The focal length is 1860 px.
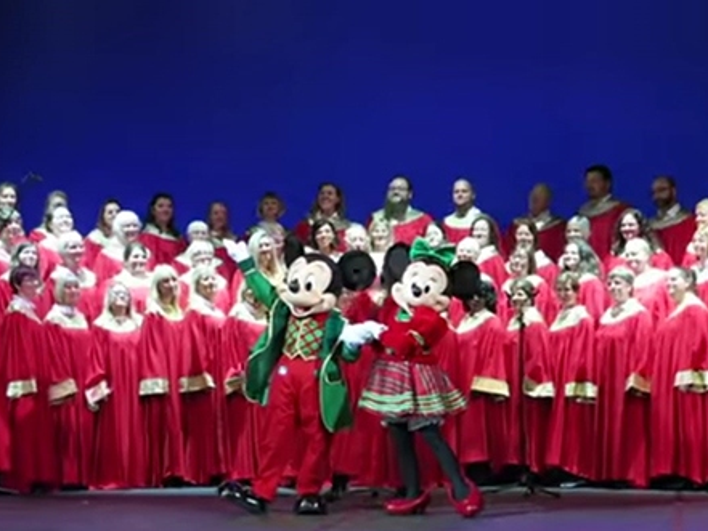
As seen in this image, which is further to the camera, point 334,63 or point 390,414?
point 334,63

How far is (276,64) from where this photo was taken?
1408 centimetres

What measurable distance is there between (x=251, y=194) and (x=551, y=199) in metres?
2.41

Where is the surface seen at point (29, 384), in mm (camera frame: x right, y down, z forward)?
(-1887, 691, 10862)

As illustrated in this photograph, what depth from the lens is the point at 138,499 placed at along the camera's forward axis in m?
10.6

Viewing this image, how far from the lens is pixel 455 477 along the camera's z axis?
9.50 meters

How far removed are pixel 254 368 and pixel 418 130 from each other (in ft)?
14.8

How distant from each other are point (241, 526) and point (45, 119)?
5.82 meters

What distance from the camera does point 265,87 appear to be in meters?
14.1

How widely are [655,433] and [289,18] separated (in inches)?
190

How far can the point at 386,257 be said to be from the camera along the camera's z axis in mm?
10054

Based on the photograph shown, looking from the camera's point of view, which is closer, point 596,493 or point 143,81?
point 596,493

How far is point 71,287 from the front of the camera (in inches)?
437

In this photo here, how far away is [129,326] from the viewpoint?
11230mm

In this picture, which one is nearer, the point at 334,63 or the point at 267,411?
the point at 267,411

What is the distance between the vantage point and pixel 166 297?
36.9 ft

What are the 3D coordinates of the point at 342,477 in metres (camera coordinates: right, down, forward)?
(-0.07, 1.24, 10.89)

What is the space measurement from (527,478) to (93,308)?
9.55 feet

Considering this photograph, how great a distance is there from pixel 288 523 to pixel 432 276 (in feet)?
4.82

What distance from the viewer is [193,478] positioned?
36.7 ft

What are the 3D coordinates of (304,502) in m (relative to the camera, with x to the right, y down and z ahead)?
(-0.26, 1.23, 9.60)
